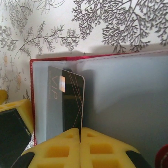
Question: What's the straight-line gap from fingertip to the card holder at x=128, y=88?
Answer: 0.043 m

